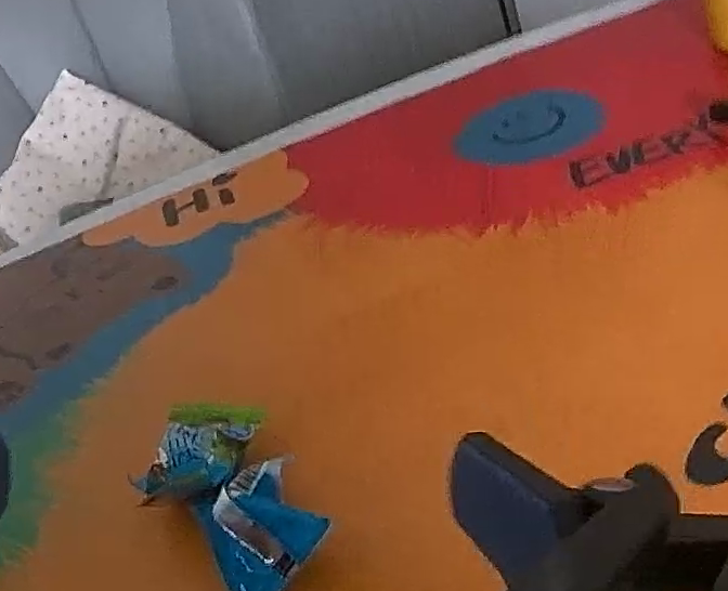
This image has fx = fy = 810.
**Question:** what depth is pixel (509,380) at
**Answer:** 12.7 in.

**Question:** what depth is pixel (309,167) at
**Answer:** 20.8 in.

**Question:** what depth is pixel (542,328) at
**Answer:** 13.4 in.

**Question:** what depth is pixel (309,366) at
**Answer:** 14.5 in.

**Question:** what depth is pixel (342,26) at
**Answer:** 78.3 in.

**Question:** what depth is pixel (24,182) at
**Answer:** 39.8 in.

